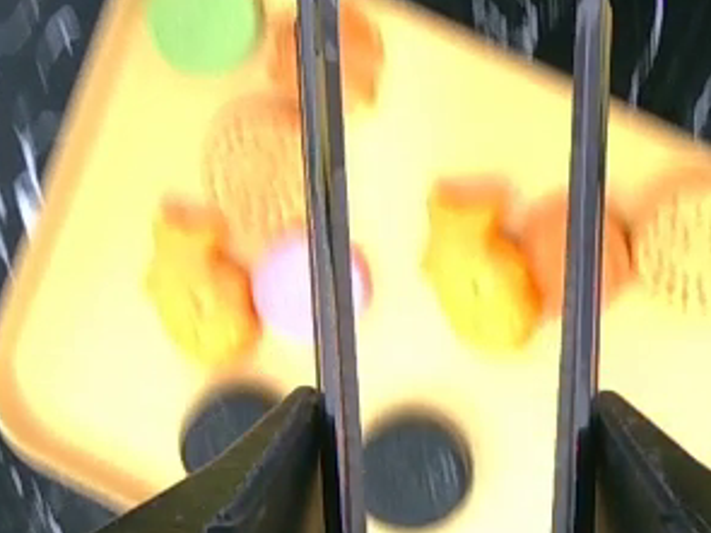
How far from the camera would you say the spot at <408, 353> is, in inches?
About 14.1 in from the camera.

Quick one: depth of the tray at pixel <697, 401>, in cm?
Maybe 33.1 cm.

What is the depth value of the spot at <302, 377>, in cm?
37.0 cm, roughly.

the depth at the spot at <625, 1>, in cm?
Estimated at 32.2 cm.

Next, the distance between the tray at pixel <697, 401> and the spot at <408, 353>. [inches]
Straight line: 4.3 in.

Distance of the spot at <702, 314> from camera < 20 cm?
no

